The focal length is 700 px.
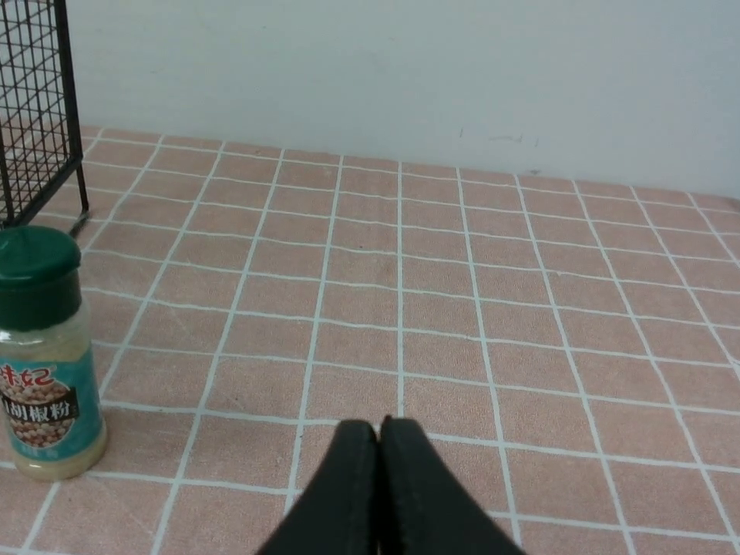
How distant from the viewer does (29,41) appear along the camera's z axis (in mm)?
542

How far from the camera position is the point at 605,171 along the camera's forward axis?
1.970 feet

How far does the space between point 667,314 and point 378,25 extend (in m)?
0.296

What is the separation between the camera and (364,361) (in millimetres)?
379

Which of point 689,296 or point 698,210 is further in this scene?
point 698,210

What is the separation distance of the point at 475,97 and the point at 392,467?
50.9 centimetres

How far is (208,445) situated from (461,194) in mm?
313

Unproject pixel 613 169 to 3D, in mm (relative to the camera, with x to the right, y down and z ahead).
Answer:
(206, -91, 599)

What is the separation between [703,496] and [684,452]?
2.7 centimetres

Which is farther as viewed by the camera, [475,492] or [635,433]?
[635,433]

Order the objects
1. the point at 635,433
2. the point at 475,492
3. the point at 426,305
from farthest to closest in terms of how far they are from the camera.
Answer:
the point at 426,305 → the point at 635,433 → the point at 475,492

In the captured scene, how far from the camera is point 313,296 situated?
1.388 feet

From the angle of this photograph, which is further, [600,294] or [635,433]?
[600,294]

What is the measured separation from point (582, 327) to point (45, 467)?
30.1 cm

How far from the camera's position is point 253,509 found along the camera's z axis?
0.961ft

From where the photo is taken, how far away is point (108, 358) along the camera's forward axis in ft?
1.178

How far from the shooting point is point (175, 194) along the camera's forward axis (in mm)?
507

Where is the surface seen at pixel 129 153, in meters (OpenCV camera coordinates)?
(-0.191, -0.098, 0.554)

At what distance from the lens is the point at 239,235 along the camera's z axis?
0.472 m

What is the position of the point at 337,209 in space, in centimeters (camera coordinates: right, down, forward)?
(-2.4, -5.0, 51.6)

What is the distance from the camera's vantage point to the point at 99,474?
11.80 inches

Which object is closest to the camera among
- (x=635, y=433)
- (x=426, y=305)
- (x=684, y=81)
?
(x=635, y=433)

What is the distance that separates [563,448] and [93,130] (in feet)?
1.475
